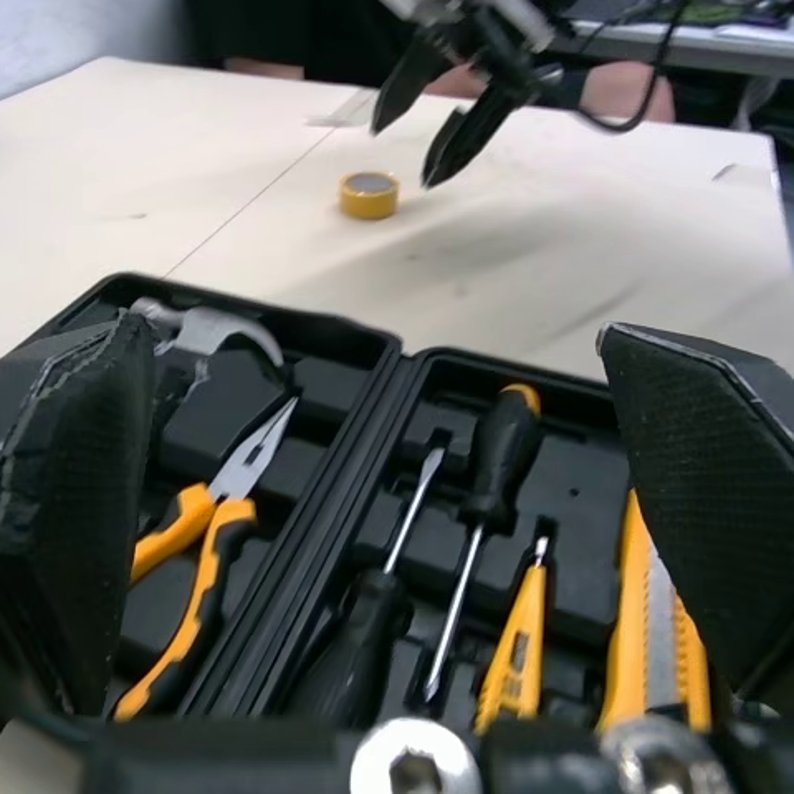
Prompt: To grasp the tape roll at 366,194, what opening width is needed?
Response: about 45 millimeters

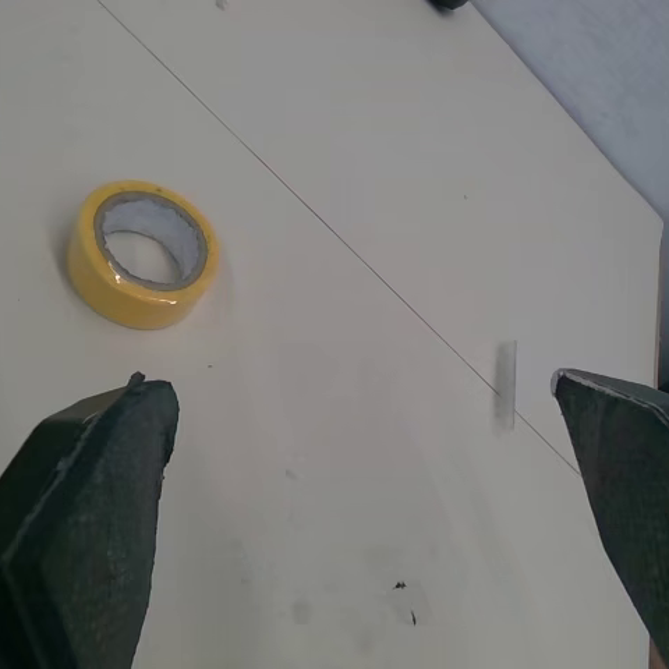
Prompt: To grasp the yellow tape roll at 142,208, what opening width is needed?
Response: about 41 millimeters

